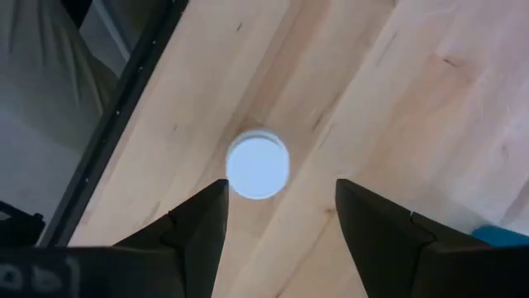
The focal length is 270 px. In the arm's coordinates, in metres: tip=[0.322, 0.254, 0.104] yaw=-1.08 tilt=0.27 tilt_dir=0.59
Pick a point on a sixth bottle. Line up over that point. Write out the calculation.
Sixth bottle: pixel (258, 165)
Where the gripper would land: (283, 174)
Gap right in the image ≈ -0.014 m
Gap up in the image ≈ 0.004 m
Image right, in the arm's axes = (cos(yaw), sin(yaw)) = (cos(-1.08), sin(-1.08)) = (0.471, -0.882)
Image up, in the arm's axes = (-sin(yaw), cos(yaw)) = (0.882, 0.471)
Move = gap right · image right + gap up · image up = -0.014 · (0.471, -0.882) + 0.004 · (0.882, 0.471) = (-0.003, 0.014) m
Goal = tip + move = (0.322, 0.254) + (-0.003, 0.014) = (0.319, 0.268) m
Length of the move = √((-0.003)² + 0.014²) = 0.014 m
Lined up to begin with (within 0.02 m)? 0.014 < 0.02, so yes
